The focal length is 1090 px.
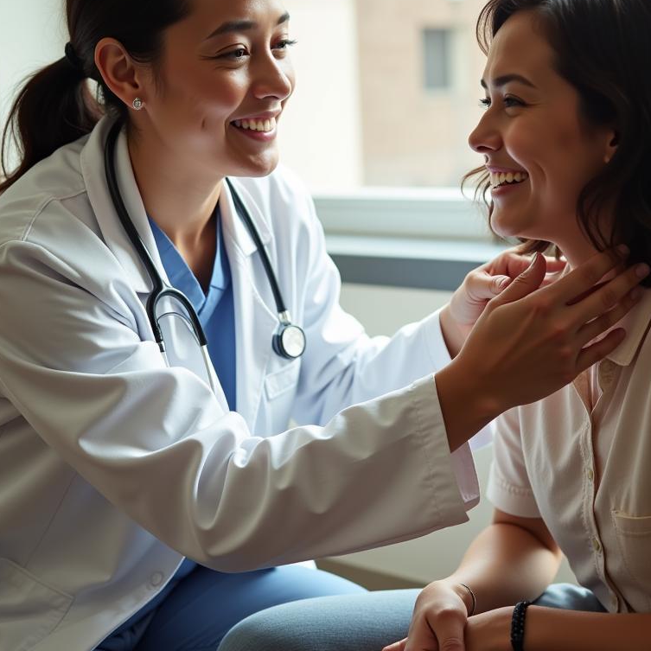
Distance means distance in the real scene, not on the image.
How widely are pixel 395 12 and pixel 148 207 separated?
12.3 feet

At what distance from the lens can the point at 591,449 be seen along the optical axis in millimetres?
1164

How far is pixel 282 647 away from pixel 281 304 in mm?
554

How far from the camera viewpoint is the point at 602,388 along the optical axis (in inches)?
45.8

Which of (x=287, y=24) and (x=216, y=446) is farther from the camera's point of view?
(x=287, y=24)

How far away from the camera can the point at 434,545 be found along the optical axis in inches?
88.3

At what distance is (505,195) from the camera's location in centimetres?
123

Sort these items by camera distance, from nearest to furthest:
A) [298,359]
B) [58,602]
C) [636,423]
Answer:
1. [636,423]
2. [58,602]
3. [298,359]

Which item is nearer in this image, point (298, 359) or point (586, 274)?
point (586, 274)

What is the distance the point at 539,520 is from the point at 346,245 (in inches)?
45.8

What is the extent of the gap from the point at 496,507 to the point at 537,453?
0.15 m

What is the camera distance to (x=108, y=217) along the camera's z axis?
1.41 metres

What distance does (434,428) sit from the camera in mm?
1129

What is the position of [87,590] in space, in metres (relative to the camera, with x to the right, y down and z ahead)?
(-0.29, 0.32, 1.32)

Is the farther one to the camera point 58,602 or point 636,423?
point 58,602

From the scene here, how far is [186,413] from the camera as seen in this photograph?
1.25 meters

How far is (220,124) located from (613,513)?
0.72 meters

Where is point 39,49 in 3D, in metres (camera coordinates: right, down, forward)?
(-0.72, -0.70, 2.74)

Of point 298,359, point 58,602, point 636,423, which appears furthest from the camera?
point 298,359

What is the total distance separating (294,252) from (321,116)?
2.36 meters

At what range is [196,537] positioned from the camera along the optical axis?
118cm

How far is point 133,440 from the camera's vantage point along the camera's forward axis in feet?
4.02

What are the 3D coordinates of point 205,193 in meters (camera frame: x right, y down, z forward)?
(-0.17, -0.19, 1.55)
